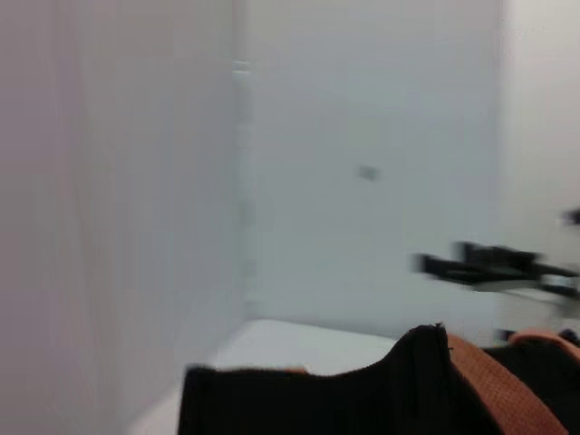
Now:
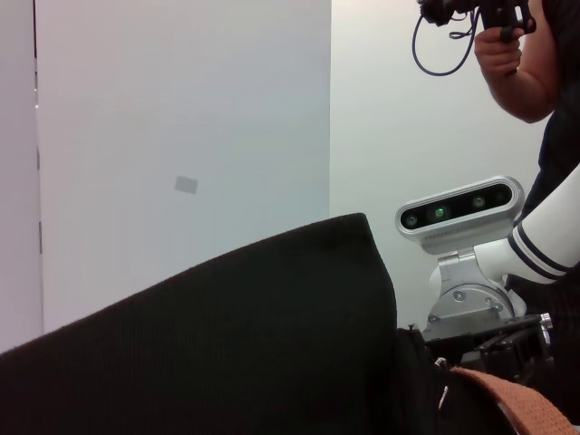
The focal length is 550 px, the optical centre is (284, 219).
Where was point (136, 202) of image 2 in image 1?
[354, 192]
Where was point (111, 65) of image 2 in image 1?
[342, 76]
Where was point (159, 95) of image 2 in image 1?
[380, 101]
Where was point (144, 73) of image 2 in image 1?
[369, 83]
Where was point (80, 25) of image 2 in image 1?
[319, 43]
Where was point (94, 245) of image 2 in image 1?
[318, 225]
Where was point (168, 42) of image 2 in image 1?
[391, 54]
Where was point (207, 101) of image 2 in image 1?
[423, 106]
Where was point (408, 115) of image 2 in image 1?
out of view
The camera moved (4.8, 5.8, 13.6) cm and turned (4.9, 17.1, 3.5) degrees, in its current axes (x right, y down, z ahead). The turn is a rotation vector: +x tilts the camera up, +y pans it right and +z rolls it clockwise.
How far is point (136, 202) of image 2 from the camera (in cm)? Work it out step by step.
Same point in image 1: (354, 192)
Lens distortion: small
Corrected for the turn = (354, 192) rotated by (-4.9, -17.1, -3.5) degrees = (188, 240)
Shift in x = 188 - 136 = 52 px
Pixels from centre = 188 - 284 = -96 px
Depth = (focal length · move right - pixels from centre · move ahead) / shift = (550 · 4.8 - (-96) · 13.6) / 52 = (2640 - (-1305.6)) / 52 = 3945.6 / 52 = 75.9 cm
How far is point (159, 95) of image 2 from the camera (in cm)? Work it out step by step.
Same point in image 1: (380, 101)
Lens distortion: small
Corrected for the turn = (380, 101) rotated by (-4.9, -17.1, -3.5) degrees = (209, 150)
Shift in y = 150 - 95 = 55 px
Pixels from centre = 150 - 219 = -69 px
Depth = (focal length · move down - pixels from centre · move ahead) / shift = (550 · 5.8 - (-69) · 13.6) / 55 = (3190 - (-938.4)) / 55 = 4128.4 / 55 = 75.1 cm
